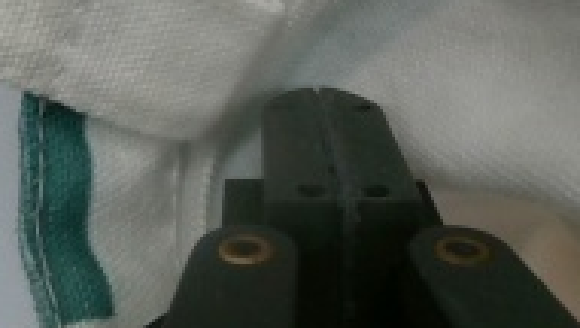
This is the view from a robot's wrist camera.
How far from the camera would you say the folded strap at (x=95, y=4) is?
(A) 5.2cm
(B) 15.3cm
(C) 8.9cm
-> C
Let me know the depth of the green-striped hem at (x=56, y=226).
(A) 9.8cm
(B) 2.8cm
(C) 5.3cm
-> A
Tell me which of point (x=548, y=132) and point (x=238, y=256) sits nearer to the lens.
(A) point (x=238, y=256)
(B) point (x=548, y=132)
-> A
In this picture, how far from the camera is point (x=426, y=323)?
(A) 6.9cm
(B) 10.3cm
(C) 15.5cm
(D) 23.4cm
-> A
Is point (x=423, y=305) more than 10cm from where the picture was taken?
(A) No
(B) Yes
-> A
